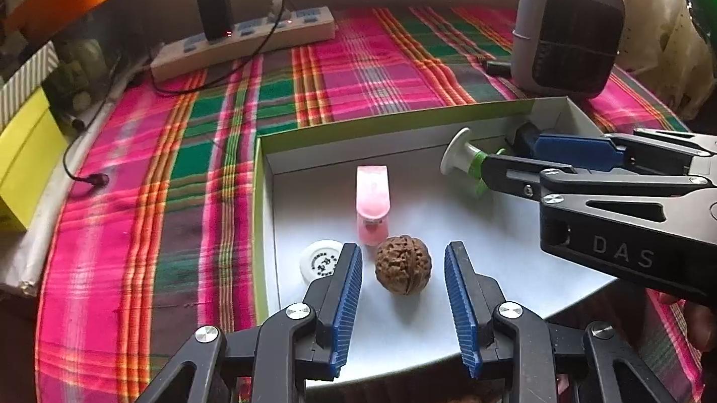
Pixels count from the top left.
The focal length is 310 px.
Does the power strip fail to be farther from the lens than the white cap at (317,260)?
no
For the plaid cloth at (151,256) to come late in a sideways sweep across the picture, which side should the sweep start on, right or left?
right
